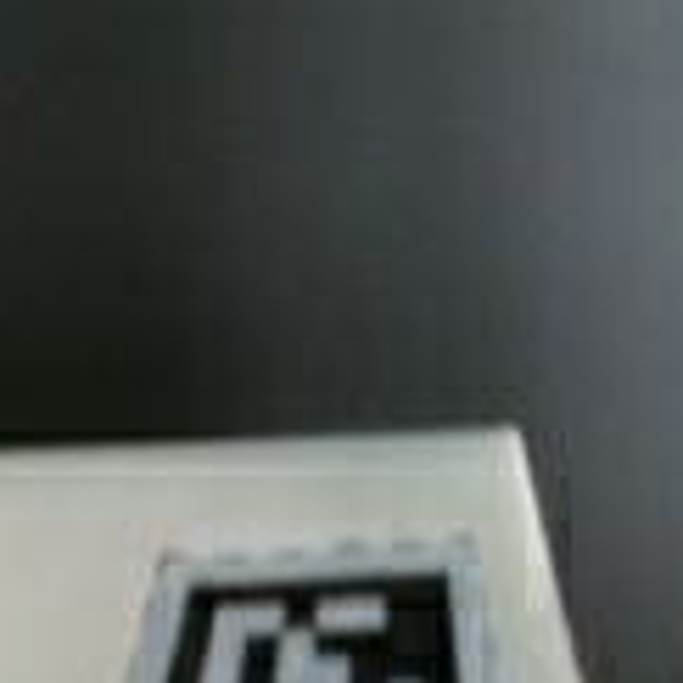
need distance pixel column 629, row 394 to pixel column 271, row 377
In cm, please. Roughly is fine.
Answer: 5
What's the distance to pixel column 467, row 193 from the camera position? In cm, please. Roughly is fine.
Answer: 12
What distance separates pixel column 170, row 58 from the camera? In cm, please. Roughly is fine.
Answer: 11
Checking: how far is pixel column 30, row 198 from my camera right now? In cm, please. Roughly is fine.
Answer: 11
